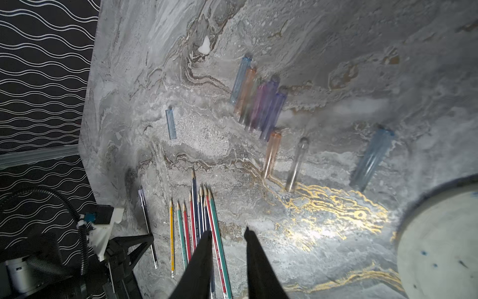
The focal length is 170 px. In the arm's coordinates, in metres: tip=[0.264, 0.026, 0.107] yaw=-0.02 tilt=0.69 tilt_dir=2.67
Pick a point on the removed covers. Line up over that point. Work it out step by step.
Removed covers: pixel (261, 104)
Going straight down, the gripper lands at: (290, 183)
Gap right in the image ≈ -0.034 m
Gap up in the image ≈ 0.076 m
Image right, in the arm's axes = (cos(yaw), sin(yaw)) = (cos(-0.02), sin(-0.02)) = (1.000, -0.020)
Image up, in the arm's axes = (-sin(yaw), cos(yaw)) = (0.020, 1.000)
Move = gap right × image right + gap up × image up = -0.034 × (1.000, -0.020) + 0.076 × (0.020, 1.000) = (-0.032, 0.077) m
New position = tip + move = (0.264, 0.026) + (-0.032, 0.077) = (0.232, 0.103) m
Length of the move = √((-0.032)² + 0.077²) = 0.083 m
Lined up before moving (within 0.02 m)? 0.083 ≥ 0.02, so no
